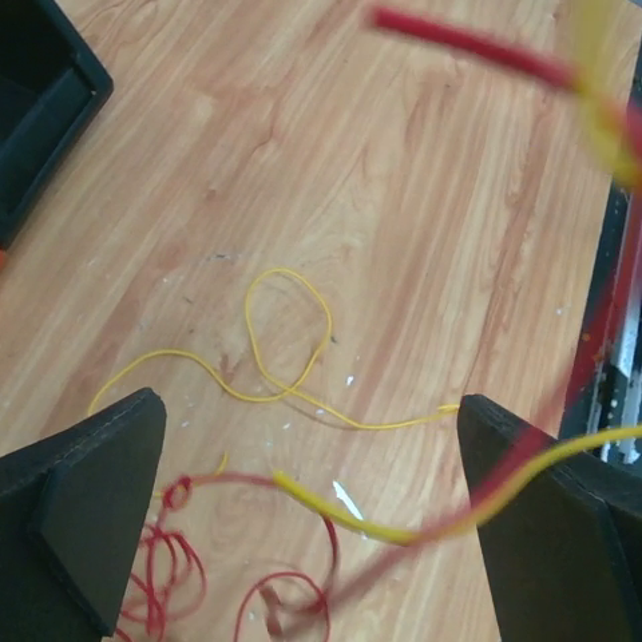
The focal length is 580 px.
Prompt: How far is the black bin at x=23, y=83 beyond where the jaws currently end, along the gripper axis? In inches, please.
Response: roughly 9 inches

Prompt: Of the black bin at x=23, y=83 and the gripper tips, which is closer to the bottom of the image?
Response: the gripper tips

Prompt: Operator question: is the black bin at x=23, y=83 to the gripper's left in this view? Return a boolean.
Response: true

